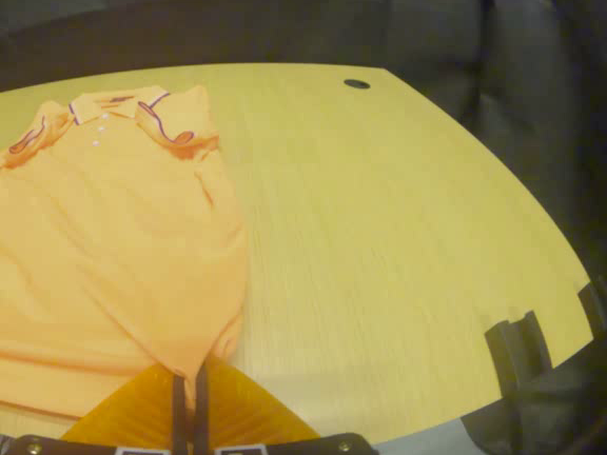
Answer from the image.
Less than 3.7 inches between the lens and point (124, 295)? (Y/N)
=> N.
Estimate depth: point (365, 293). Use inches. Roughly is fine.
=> The camera is 11 inches from point (365, 293).
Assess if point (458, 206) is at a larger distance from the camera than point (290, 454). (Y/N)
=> Y.
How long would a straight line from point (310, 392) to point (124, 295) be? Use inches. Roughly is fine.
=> Looks like 6 inches.
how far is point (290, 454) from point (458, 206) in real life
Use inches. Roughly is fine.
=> My estimate is 15 inches.
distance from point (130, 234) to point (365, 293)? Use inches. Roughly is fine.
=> Approximately 9 inches.
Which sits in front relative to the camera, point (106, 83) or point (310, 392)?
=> I'd say point (310, 392).
